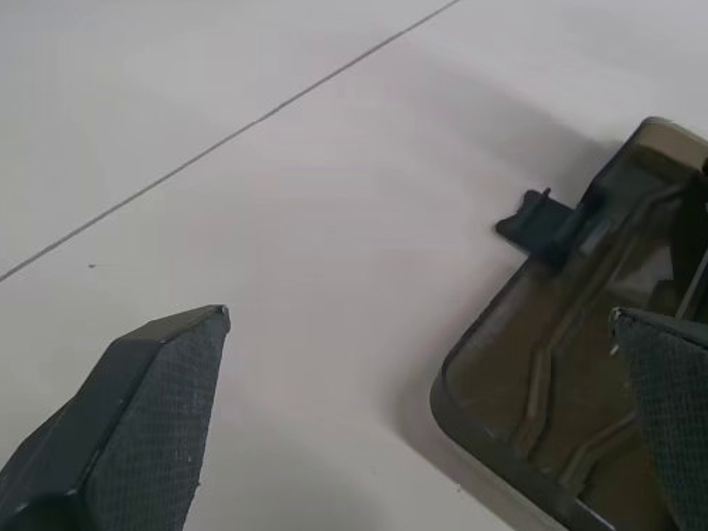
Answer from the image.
What's the length of the vector from point column 432, row 332 to point column 667, row 439 in cm? -> About 9.6 cm.
How far from the camera would you say point column 322, row 85 is in cm? -> About 26.0 cm.
Give me the range from the camera to point column 432, row 332. Use cm. -> About 17.5 cm.
distance from camera to point column 667, row 439 in cm? -> About 8.1 cm.
Which is nearer to us in this shot, point column 684, row 404 or point column 441, row 501? -> Point column 684, row 404.
Depth reading at point column 367, row 458 in cm? -> About 14.5 cm.
Point column 516, row 350 is how far from the camera in cm? -> About 17.4 cm.
